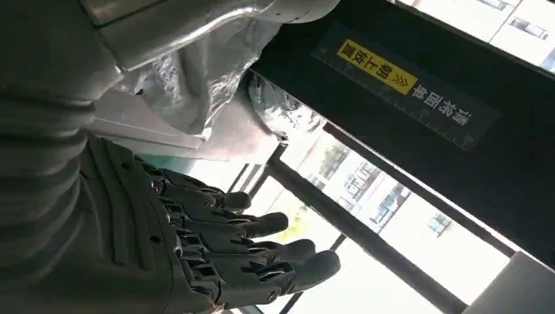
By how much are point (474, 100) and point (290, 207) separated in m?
2.88

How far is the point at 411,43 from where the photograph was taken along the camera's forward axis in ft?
1.01

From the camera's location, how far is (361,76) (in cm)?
32.1

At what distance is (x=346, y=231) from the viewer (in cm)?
285.9

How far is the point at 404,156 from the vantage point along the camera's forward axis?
0.981 feet

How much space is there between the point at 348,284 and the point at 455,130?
2.90 m

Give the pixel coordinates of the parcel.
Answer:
(196,86)

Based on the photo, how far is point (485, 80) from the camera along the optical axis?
11.13 inches

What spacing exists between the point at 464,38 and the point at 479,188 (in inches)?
6.07

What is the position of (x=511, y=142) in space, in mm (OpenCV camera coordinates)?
(226, -16, 272)

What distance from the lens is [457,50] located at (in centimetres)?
29.2

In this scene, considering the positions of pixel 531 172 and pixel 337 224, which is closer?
pixel 531 172

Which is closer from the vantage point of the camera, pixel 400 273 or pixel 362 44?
pixel 362 44

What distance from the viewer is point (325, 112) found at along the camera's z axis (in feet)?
1.08

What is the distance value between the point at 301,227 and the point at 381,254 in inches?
32.76

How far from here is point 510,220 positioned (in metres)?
0.27

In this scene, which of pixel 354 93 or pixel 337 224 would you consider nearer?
pixel 354 93

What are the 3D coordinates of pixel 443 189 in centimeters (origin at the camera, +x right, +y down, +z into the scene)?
(16.7, 3.1, 28.5)
